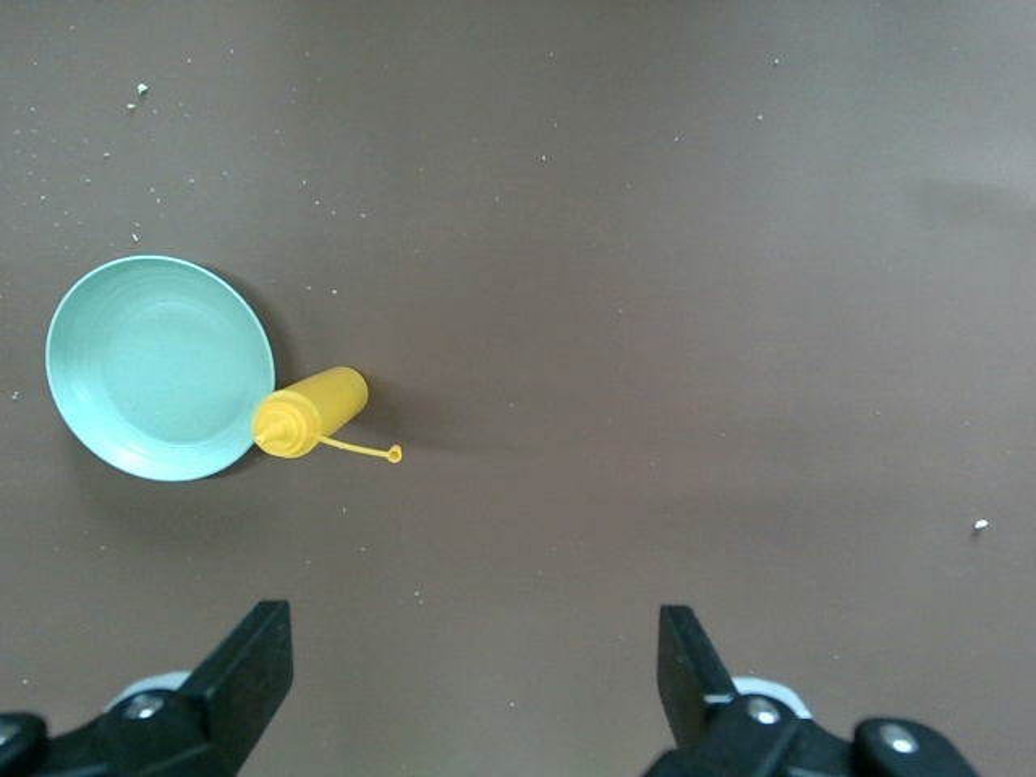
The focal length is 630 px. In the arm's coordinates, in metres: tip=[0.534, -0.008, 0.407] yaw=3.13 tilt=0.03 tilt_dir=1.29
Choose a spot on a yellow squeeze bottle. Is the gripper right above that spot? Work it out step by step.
Yellow squeeze bottle: at (300, 416)
Going straight down, the gripper lands at: (510, 390)
Offset right in the image ≈ -0.137 m
Offset up in the image ≈ 0.005 m, ignoring height (the point only appears below the landing spot because of the viewpoint)
Image right, in the arm's axes = (cos(yaw), sin(yaw)) = (cos(3.13), sin(3.13)) = (-1.000, 0.012)
Image up, in the arm's axes = (-sin(yaw), cos(yaw)) = (-0.012, -1.000)
Move = offset right · image right + offset up · image up = -0.137 · (-1.000, 0.012) + 0.005 · (-0.012, -1.000) = (0.137, -0.007) m
New position = tip + move = (0.534, -0.008) + (0.137, -0.007) = (0.671, -0.015) m
Length of the move = √(0.137² + (-0.007)²) = 0.137 m
Lined up (within 0.02 m)? 0.137 ≥ 0.02, so no
